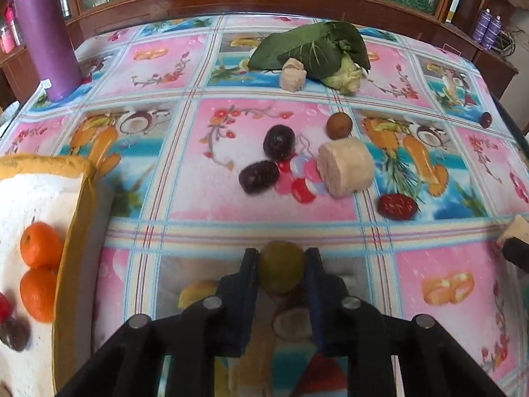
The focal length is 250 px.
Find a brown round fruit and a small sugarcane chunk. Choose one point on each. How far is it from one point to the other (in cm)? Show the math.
Brown round fruit: pixel (339, 125), depth ≈ 18.2 cm
Small sugarcane chunk: pixel (293, 74), depth ≈ 21.9 cm
Gap in the image plane ≈ 7.0 cm
Depth gap = 21.9 - 18.2 = 3.7 cm
Distance = √(gap in the image plane² + depth gap²) = √(7.0² + 3.7²) = 7.9 cm
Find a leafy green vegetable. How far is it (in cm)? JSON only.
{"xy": [317, 51], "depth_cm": 21.6}
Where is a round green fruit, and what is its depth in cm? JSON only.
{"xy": [281, 265], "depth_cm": 10.8}
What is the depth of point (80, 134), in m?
0.18
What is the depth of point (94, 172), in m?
0.12
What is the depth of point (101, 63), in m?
0.26
